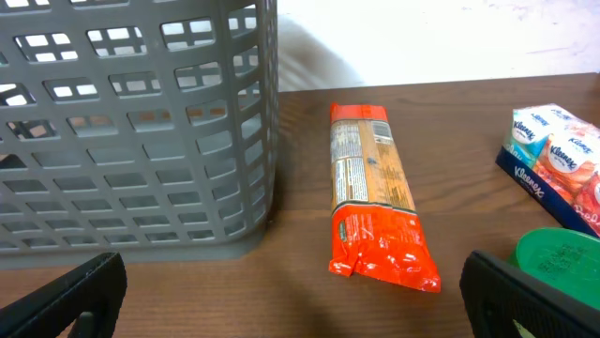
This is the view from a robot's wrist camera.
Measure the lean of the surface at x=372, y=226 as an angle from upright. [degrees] 86°
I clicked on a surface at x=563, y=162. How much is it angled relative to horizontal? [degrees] 87°
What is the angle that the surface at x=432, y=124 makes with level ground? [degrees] 0°
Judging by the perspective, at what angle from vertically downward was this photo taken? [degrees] 53°
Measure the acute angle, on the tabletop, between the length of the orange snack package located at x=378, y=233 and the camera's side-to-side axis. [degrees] 85°
